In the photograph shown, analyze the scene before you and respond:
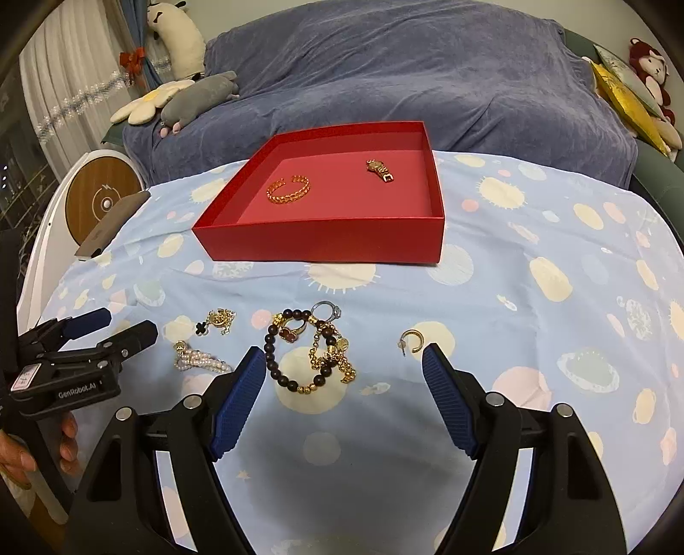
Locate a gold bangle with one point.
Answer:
[289,190]

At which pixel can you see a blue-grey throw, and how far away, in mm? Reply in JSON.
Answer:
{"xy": [406, 77], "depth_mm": 747}

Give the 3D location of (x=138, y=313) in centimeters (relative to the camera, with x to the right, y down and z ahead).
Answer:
(-23.4, 4.2, 23.5)

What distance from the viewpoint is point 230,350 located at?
0.195 m

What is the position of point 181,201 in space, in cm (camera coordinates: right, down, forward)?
(-28.4, -13.4, 38.8)

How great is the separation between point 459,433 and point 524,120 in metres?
0.881

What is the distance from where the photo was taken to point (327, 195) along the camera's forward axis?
31.1 centimetres

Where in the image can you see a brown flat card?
[113, 224]

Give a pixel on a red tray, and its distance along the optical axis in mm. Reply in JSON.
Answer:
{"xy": [325, 246], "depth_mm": 222}

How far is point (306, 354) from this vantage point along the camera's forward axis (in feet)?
0.609

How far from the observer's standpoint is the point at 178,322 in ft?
0.724

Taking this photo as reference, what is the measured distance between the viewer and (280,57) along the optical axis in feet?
3.091

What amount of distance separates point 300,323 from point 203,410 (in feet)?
0.447

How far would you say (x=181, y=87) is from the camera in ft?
2.851

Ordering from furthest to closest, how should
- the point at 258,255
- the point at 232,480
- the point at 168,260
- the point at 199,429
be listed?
1. the point at 168,260
2. the point at 258,255
3. the point at 232,480
4. the point at 199,429

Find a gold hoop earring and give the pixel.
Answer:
(411, 340)

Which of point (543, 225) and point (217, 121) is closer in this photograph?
point (543, 225)

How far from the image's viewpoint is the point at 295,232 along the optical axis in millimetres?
215

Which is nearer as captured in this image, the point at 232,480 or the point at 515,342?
the point at 232,480

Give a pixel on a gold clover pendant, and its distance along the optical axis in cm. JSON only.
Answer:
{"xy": [216, 322], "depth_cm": 21.3}

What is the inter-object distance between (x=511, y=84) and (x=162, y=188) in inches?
46.76

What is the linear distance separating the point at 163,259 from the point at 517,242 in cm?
41.7

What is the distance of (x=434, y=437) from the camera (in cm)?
13.3
